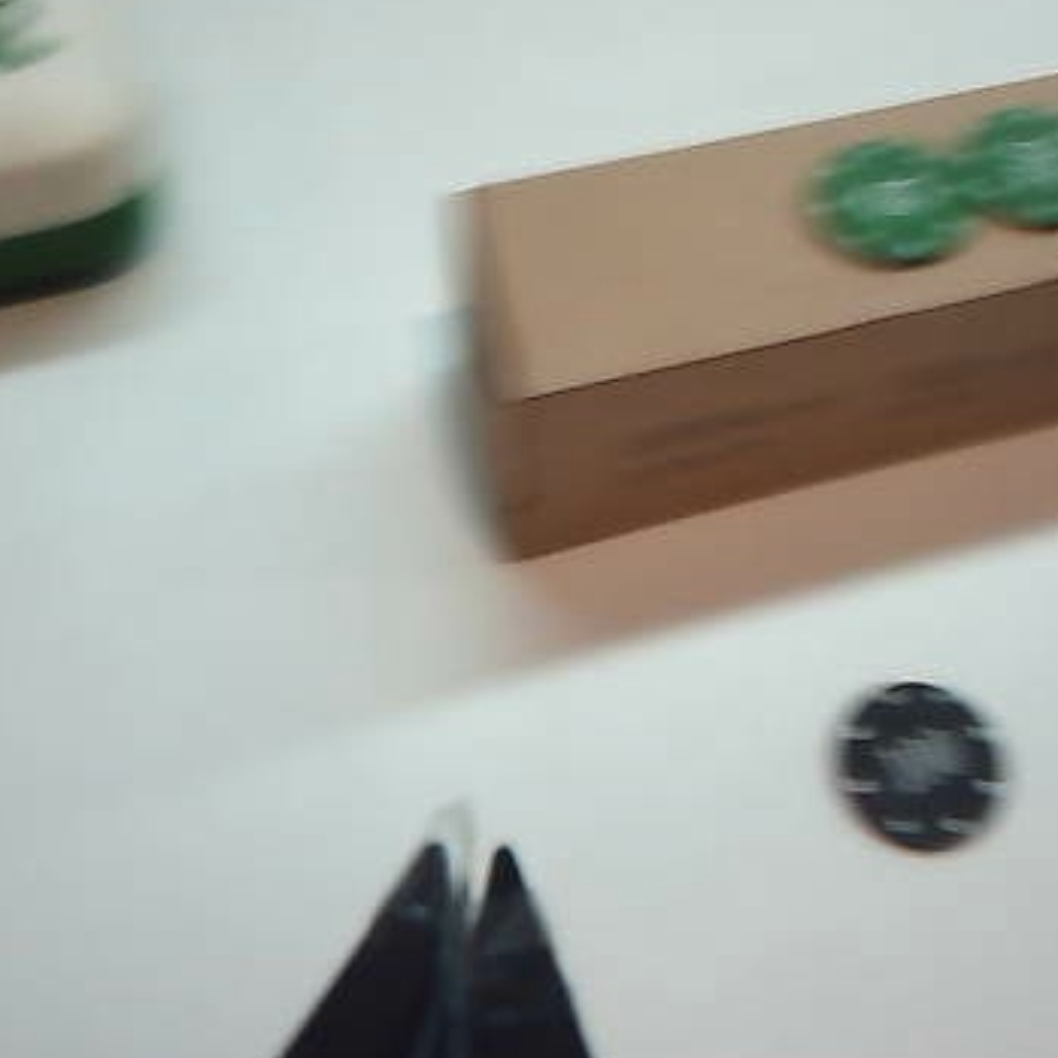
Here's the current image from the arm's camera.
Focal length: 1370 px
Is a gripper opening of 20 millimetres too small to fit around the black chip? Yes or no? -> Yes
Regarding the picture, is the black chip down or up from the rectangular box seen at <965, 334>? -> Down
